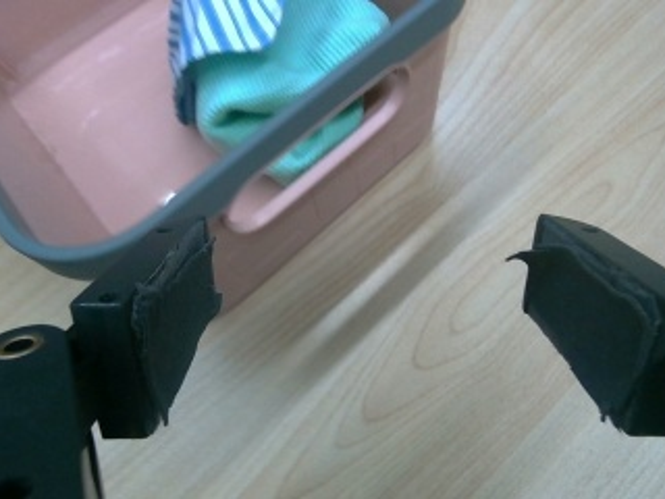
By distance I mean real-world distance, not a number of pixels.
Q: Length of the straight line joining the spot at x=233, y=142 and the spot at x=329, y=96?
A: 6.6 centimetres
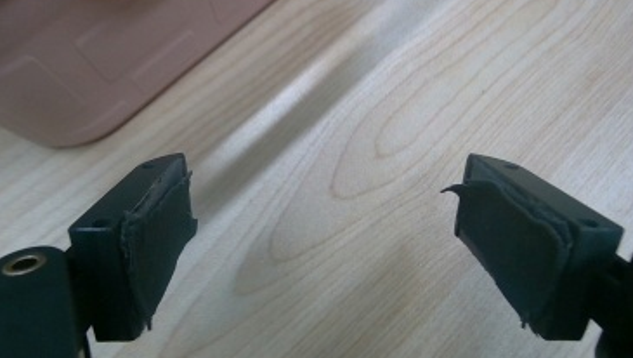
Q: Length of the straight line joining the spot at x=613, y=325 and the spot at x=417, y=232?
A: 6.3 centimetres
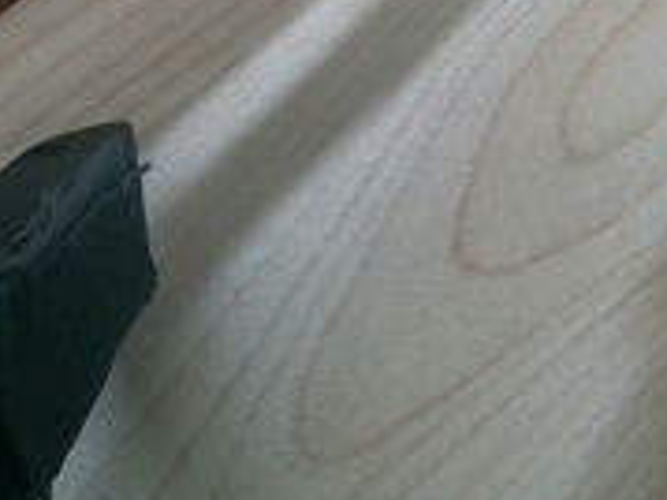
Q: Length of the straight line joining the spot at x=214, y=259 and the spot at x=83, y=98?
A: 3.1 centimetres
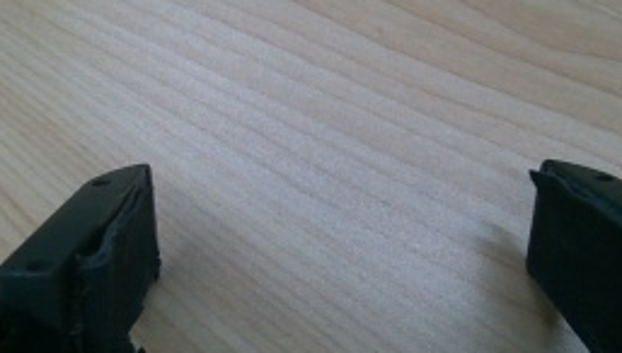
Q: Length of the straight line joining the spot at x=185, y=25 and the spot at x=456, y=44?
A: 9.1 centimetres
